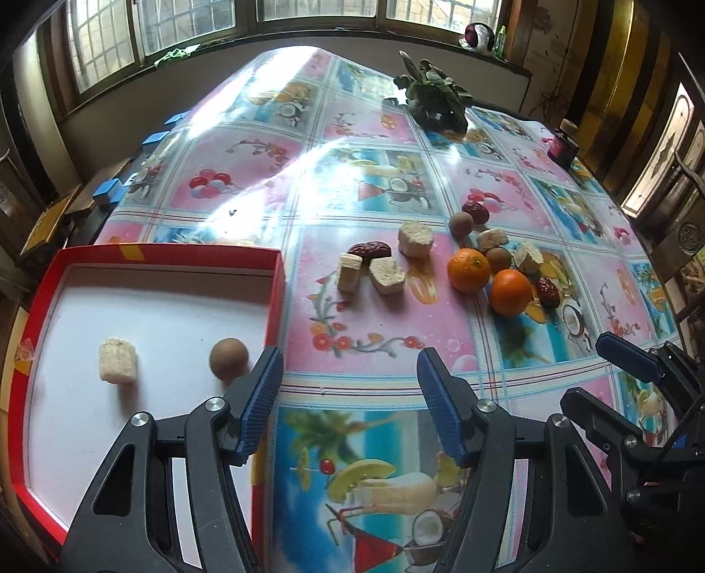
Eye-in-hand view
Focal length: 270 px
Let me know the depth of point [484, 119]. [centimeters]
roughly 43.6 cm

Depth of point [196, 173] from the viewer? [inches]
roughly 9.6 in

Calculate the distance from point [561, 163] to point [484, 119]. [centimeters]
roughly 18.4 cm

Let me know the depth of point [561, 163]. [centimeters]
roughly 36.3 cm

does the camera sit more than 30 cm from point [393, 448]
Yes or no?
no

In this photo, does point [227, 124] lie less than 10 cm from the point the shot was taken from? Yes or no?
no

